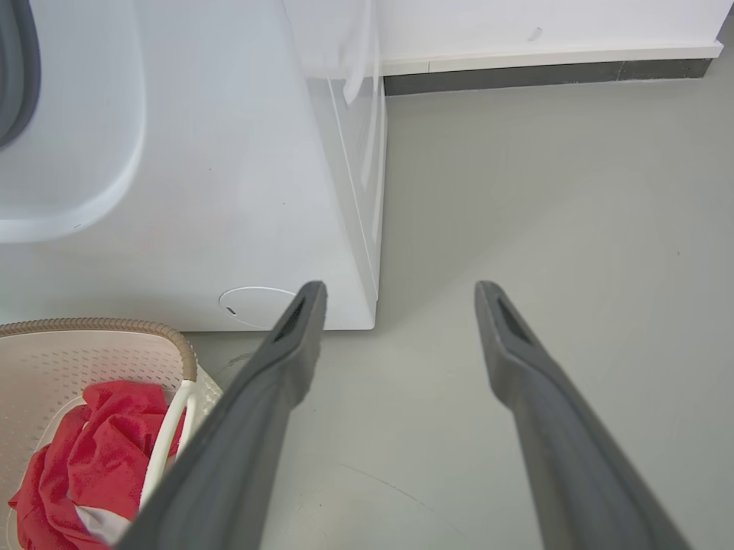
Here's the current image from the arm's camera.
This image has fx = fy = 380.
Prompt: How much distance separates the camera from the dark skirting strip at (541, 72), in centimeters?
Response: 75.6 centimeters.

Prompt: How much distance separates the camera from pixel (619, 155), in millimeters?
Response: 629 millimeters.

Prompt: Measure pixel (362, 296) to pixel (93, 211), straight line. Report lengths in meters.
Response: 0.255 meters.

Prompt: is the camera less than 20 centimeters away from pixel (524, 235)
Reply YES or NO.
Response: NO.

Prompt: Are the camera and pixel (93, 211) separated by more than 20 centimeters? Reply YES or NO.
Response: YES.

